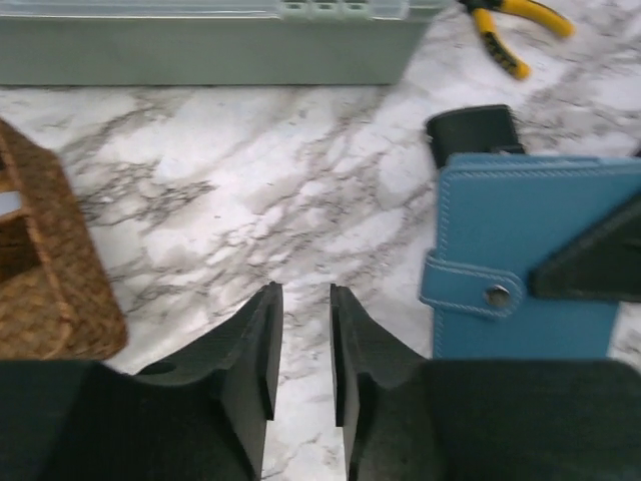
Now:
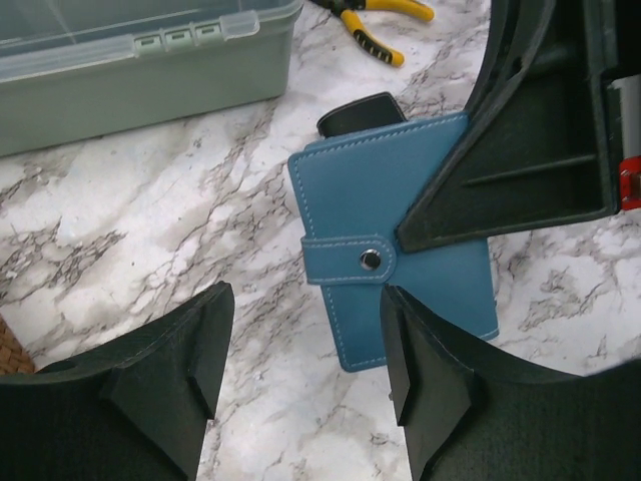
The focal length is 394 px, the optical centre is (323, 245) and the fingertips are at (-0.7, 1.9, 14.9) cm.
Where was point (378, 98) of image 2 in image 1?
[494, 110]
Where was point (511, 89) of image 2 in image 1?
out of view
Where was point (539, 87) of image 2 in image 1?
out of view
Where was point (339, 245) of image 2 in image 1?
[467, 273]
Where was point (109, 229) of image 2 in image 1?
[202, 179]
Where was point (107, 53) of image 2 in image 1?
[251, 9]
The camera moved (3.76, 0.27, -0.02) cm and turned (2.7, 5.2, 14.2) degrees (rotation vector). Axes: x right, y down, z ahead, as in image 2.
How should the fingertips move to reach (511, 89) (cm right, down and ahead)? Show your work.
In image 1: out of view, so can't triangulate
Depth ≈ 14.5 cm
Right of the camera = (x - centre x) * depth / focal length = (511 - 323) * 14.5 / 394 = 6.9 cm
Down from the camera = (y - centre y) * depth / focal length = (89 - 245) * 14.5 / 394 = -5.7 cm
Offset = (right, down, depth) - fingertips = (6.9, -5.7, 14.5) - (-0.7, 1.9, 14.9) = (7.6, -7.6, -0.4) cm
If I closed now, would that point be between the fingertips? no
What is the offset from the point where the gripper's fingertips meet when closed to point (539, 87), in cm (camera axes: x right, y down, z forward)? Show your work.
In image 1: out of view, so can't triangulate
Depth ≈ 15.1 cm
Right of the camera = (x - centre x) * depth / focal length = (539 - 323) * 15.1 / 394 = 8.3 cm
Down from the camera = (y - centre y) * depth / focal length = (87 - 245) * 15.1 / 394 = -6.1 cm
Offset = (right, down, depth) - fingertips = (8.3, -6.1, 15.1) - (-0.7, 1.9, 14.9) = (9.0, -8.0, 0.2) cm
If I closed now, would that point be between the fingertips? no
